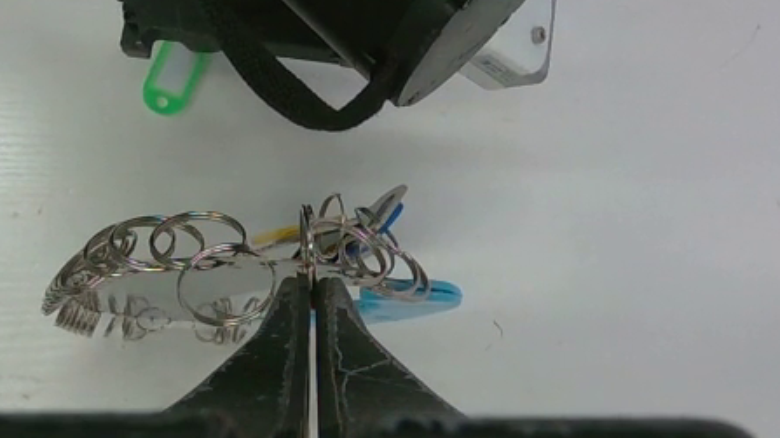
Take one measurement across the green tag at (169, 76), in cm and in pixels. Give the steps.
Physical size ≈ 2.3 cm
Opposite edges: (151, 68), (194, 88)
Apparent size = √((194 − 151)² + (88 − 68)²) = 47 px
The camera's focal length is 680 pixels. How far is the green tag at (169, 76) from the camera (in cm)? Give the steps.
Distance from the camera = focal length × physical size / apparent size = 680 × 2.3 / 47 = 33.3 cm
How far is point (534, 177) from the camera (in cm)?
40.2
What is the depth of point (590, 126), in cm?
42.3
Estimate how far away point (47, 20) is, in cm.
32.3
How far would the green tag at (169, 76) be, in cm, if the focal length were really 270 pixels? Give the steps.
Distance from the camera = focal length × physical size / apparent size = 270 × 2.3 / 47 = 13.2 cm
